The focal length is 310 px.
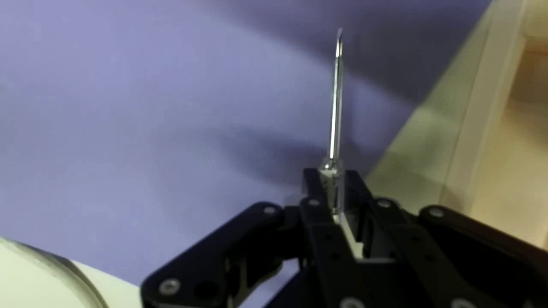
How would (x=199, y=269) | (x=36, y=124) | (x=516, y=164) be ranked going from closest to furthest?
(x=199, y=269)
(x=36, y=124)
(x=516, y=164)

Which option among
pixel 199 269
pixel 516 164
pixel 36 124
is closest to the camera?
pixel 199 269

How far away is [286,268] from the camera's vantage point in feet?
0.71

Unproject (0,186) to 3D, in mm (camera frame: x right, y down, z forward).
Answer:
(-166, 18, 190)

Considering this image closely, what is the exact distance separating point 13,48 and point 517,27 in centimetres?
27.6

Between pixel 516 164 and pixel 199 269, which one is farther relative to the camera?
pixel 516 164

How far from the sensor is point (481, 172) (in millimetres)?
212

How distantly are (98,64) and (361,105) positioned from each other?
0.16m

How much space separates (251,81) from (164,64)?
0.169 ft

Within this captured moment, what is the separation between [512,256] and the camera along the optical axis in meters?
0.10

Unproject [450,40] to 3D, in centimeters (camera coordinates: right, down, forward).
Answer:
(10.8, -7.1, 19.4)

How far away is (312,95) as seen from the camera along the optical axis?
0.20m

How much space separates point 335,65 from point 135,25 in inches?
4.64

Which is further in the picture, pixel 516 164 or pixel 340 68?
pixel 516 164

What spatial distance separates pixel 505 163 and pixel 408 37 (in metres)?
0.11

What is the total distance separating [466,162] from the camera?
195mm

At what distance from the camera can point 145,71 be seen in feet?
0.60

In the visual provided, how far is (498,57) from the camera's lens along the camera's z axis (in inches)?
7.11

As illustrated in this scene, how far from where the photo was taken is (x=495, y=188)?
21.5 centimetres

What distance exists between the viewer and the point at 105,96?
0.605 ft

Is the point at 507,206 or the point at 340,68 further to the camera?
the point at 507,206

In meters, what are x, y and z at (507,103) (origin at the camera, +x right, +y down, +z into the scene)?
(0.149, -0.034, 0.203)
